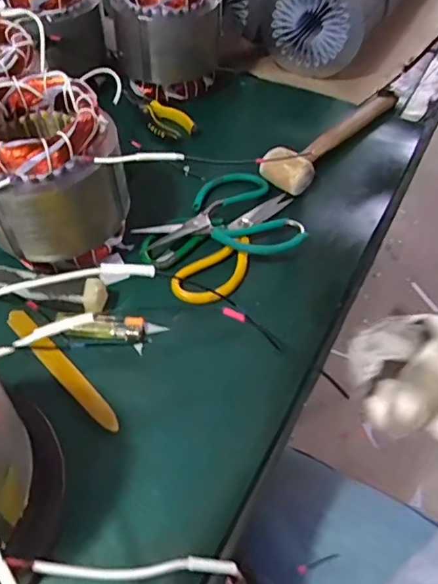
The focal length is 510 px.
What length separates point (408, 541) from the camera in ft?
1.826

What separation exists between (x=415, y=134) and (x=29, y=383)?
57.4cm

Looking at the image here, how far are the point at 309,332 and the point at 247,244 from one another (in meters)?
0.113

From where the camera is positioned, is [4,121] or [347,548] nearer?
[4,121]

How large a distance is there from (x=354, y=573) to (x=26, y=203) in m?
0.493

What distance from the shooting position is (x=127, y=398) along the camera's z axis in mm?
458

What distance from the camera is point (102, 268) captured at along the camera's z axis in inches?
13.62

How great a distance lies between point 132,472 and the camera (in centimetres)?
41.9

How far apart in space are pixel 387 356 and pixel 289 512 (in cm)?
41.1

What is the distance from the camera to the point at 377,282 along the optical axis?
154.1cm

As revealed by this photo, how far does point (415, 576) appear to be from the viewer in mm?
412

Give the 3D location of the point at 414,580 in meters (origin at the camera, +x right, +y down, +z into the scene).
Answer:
(0.145, 0.215, 0.404)

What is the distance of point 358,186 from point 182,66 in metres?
0.319

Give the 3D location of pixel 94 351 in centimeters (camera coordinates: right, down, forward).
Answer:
(-11.8, 5.6, 48.0)

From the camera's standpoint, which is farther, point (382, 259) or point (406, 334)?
point (382, 259)

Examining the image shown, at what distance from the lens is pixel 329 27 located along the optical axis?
74.5cm

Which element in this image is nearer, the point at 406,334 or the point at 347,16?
the point at 406,334

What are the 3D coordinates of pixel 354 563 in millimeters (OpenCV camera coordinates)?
(139, 280, 555)

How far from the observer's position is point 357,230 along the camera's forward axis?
22.88 inches

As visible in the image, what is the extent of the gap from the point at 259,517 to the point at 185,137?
490mm

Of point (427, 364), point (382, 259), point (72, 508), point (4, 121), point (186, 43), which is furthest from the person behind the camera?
point (382, 259)

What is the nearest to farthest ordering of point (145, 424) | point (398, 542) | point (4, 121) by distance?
point (145, 424) → point (4, 121) → point (398, 542)

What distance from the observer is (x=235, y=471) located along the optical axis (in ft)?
1.384
